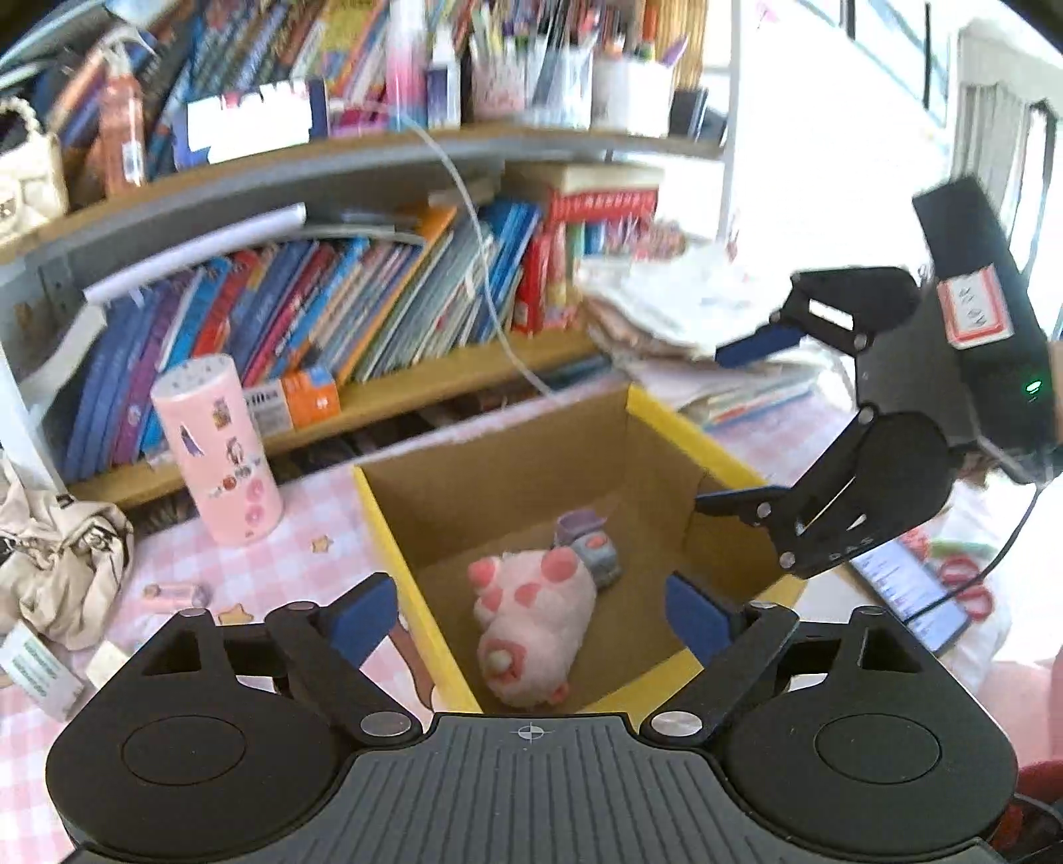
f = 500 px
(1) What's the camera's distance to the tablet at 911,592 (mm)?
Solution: 349mm
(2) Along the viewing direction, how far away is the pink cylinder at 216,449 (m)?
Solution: 0.352m
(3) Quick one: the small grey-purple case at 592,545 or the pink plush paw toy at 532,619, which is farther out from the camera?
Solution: The small grey-purple case
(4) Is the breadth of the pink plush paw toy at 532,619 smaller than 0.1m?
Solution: Yes
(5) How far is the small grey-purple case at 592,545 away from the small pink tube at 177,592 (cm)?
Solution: 36.3cm
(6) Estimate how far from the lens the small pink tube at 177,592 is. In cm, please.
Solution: 34.2cm
